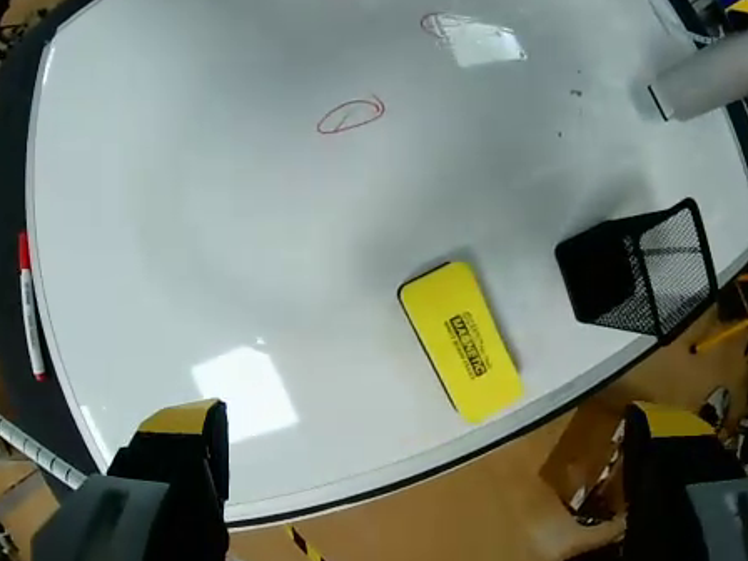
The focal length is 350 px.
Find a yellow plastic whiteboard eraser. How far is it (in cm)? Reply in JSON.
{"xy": [444, 306], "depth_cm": 22.6}
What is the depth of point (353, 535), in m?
0.942
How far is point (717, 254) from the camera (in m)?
0.323
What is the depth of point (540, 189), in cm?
27.3
